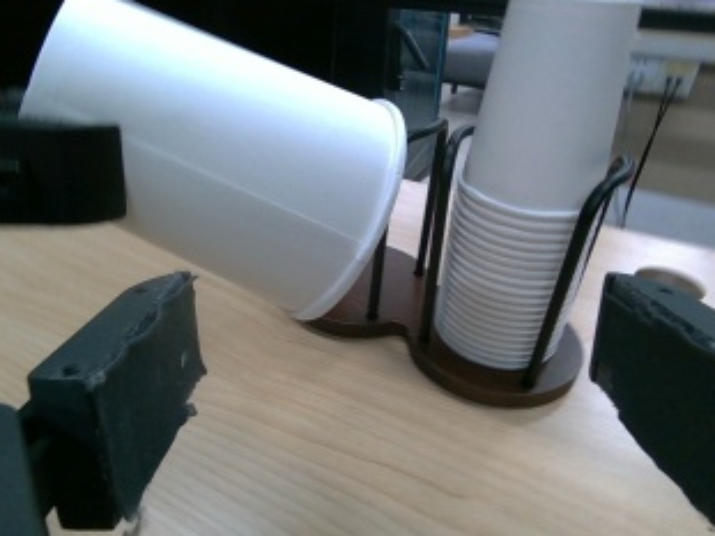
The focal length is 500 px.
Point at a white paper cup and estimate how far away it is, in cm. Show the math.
Position in the image: (263, 152)
Edge pixels: (29, 87), (384, 227)
Span in the image = sqrt((384 - 29)**2 + (227 - 87)**2) = 382 px
Real span ~ 9.1 cm
Distance = focal length * real span / span in the image = 500 * 9.1 / 382 = 11.9 cm
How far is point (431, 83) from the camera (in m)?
2.012
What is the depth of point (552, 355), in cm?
29.5
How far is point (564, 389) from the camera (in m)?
0.281
